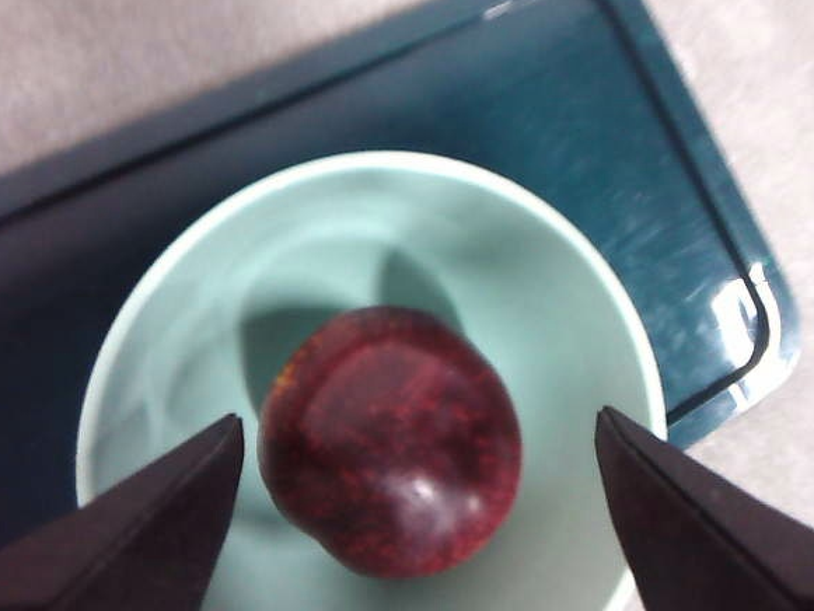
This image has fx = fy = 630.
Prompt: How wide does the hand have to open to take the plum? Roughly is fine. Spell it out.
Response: two inches

